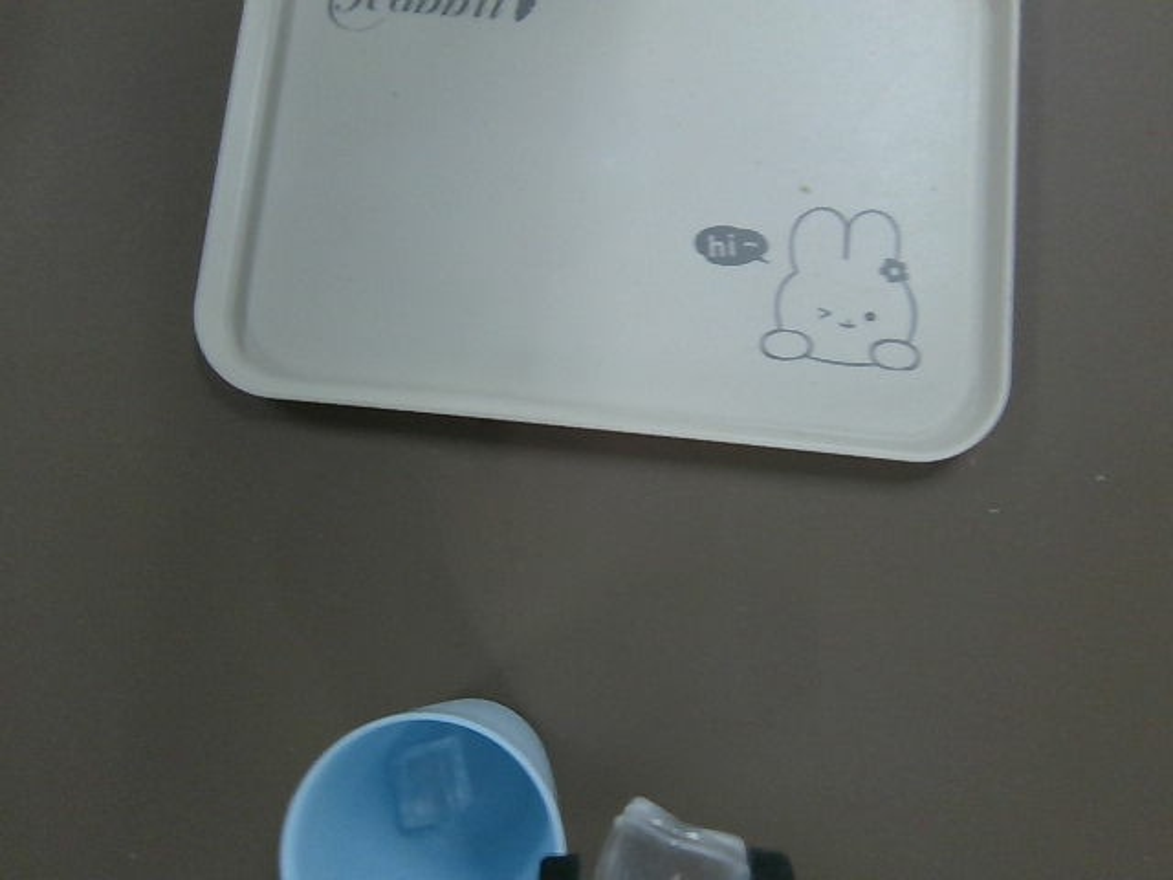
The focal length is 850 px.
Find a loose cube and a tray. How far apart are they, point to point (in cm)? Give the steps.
Loose cube: at (433, 785), depth ≈ 30.3 cm
Tray: at (605, 220), depth ≈ 33.7 cm
Gap in the image plane ≈ 22.0 cm
Depth gap = 33.7 − 30.3 = 3.4 cm
Distance = √(gap in the image plane² + depth gap²) = √(22.0² + 3.4²) = 22.3 cm
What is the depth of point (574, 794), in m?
0.308
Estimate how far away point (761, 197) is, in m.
0.336
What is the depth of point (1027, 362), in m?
0.324
